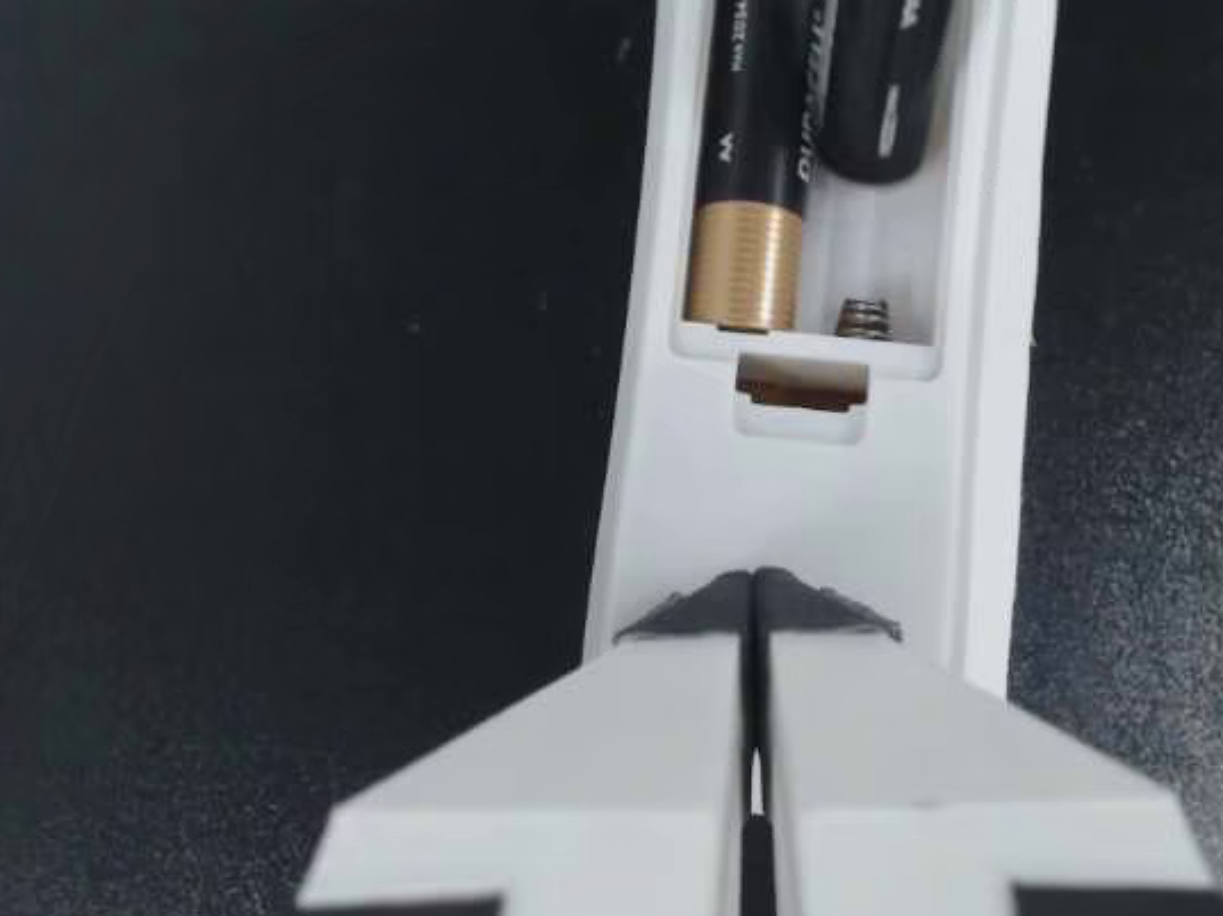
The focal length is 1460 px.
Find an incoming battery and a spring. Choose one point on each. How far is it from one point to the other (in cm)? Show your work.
Incoming battery: pixel (877, 103), depth ≈ 17.6 cm
Spring: pixel (859, 315), depth ≈ 18.0 cm
Gap in the image plane ≈ 2.5 cm
Depth gap = 18.0 - 17.6 = 0.4 cm
Total distance = √(gap in the image plane² + depth gap²) = √(2.5² + 0.4²) = 2.5 cm
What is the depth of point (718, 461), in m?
0.168
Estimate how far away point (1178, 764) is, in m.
0.196
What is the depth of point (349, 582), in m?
0.196
